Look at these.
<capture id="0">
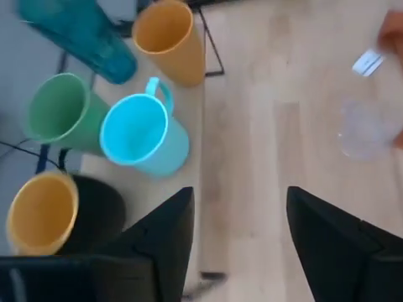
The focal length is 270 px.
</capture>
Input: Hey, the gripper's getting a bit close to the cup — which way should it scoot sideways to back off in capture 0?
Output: Right
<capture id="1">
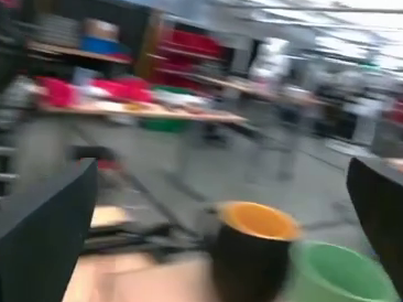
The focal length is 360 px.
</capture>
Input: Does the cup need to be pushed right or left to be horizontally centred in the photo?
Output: Left
